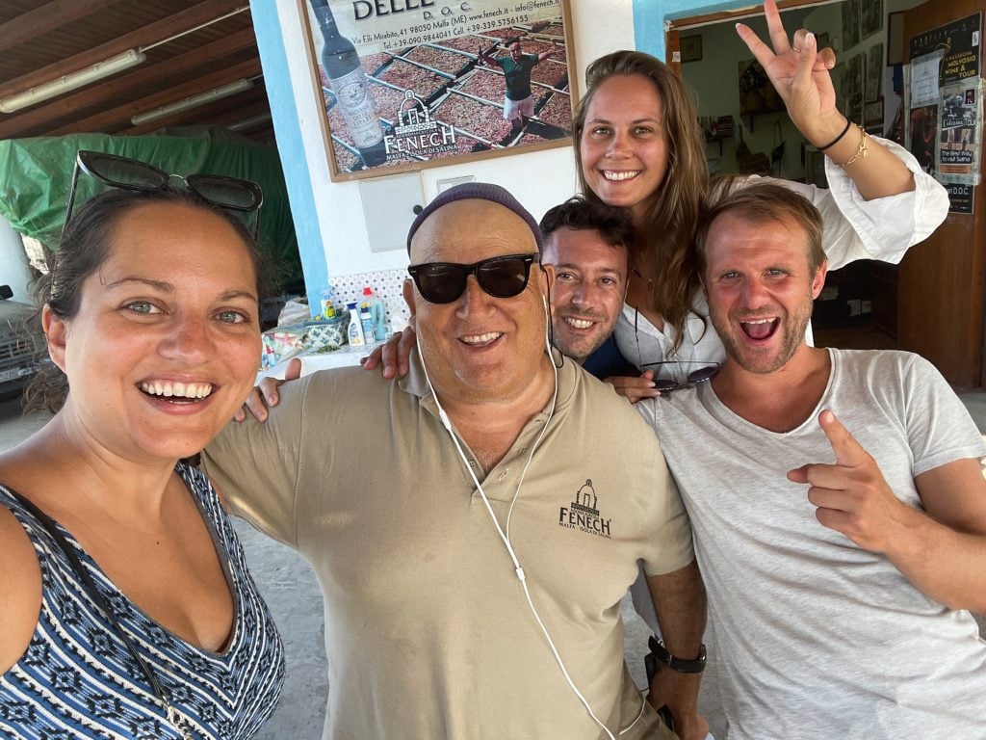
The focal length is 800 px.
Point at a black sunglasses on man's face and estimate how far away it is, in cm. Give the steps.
Position in the image: (483, 272)
Opposite edges: (414, 282), (530, 273)
Apparent size = √((530 - 414)² + (282 - 273)²) = 116 px
Real size ≈ 14.0 cm
Distance = focal length × real size / apparent size = 800 × 14.0 / 116 = 96.6 cm
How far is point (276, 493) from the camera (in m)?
0.980
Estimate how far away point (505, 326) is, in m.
0.965
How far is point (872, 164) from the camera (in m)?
1.156
